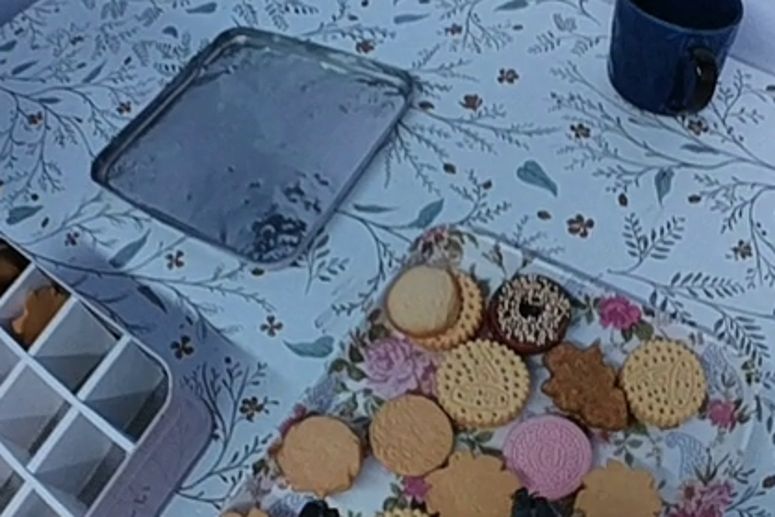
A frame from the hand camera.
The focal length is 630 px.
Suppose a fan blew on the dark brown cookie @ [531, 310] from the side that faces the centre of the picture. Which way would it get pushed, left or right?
Right
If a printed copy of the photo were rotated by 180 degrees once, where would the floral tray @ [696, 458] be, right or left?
Left
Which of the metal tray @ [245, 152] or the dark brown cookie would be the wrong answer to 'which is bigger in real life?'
The dark brown cookie
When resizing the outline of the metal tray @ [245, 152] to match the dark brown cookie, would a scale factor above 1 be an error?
Yes
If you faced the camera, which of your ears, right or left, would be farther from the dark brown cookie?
Right
